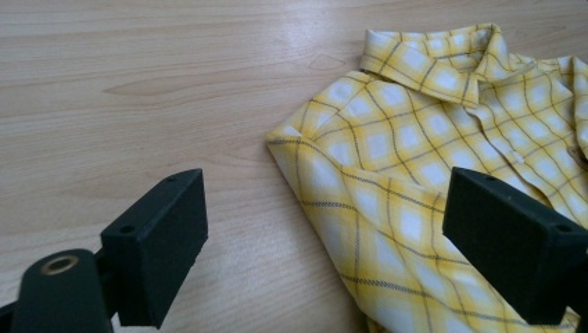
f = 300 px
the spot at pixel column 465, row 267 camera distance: 155 millimetres.
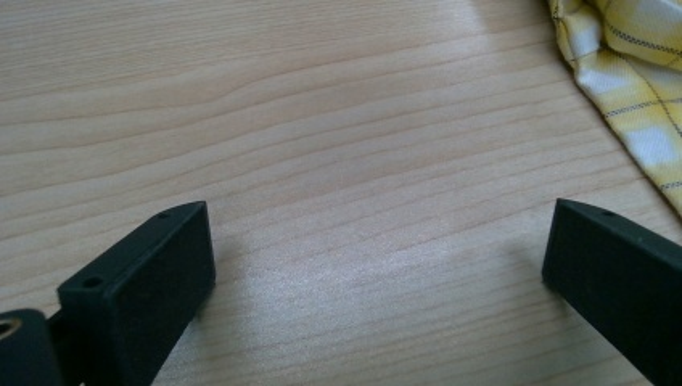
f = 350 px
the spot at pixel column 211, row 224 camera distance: 104 millimetres.
